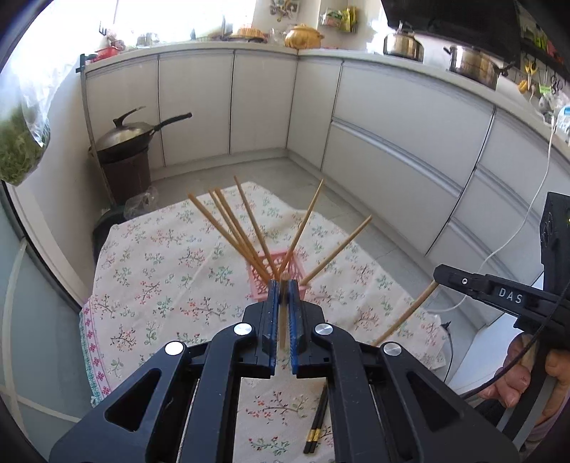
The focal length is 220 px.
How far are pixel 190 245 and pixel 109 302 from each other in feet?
0.720

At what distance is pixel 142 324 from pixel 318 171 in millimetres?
1188

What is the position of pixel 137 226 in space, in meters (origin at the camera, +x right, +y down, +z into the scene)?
(-0.370, -0.015, 0.462)

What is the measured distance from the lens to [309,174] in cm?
136.0

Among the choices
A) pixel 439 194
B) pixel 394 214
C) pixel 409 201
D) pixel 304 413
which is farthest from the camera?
pixel 394 214

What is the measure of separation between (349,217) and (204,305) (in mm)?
867

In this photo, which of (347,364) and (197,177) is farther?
(197,177)

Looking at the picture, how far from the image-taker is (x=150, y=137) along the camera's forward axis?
2.455 feet

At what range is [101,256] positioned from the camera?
40.4 cm

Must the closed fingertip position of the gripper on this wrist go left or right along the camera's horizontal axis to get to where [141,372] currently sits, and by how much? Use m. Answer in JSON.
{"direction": "left", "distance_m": 0.046}

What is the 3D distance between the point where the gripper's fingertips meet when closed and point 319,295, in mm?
284

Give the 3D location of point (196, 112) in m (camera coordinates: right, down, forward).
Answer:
(-0.476, -0.649, 0.988)

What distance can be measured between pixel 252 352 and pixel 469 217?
2.673 feet

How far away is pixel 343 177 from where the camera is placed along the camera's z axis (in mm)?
1080

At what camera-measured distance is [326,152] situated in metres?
1.134

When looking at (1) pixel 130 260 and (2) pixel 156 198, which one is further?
(2) pixel 156 198

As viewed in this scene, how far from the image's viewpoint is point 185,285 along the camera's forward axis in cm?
37.2

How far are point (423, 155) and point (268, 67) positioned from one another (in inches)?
37.88

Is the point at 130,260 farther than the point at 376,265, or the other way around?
the point at 376,265

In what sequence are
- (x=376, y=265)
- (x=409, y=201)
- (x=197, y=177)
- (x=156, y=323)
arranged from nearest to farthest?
1. (x=156, y=323)
2. (x=376, y=265)
3. (x=409, y=201)
4. (x=197, y=177)

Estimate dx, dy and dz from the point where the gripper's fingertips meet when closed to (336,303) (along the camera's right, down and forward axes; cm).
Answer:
(9.6, 9.7, 25.3)

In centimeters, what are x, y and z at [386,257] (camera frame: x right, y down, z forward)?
(43.7, 10.6, 87.3)

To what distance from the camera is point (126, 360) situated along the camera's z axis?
0.239 meters

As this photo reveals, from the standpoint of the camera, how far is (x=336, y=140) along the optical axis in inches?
40.78

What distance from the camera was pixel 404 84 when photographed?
0.600 m

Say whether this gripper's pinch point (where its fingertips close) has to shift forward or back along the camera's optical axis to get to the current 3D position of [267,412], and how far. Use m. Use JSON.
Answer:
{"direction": "forward", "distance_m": 0.099}

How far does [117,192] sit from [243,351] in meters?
1.075
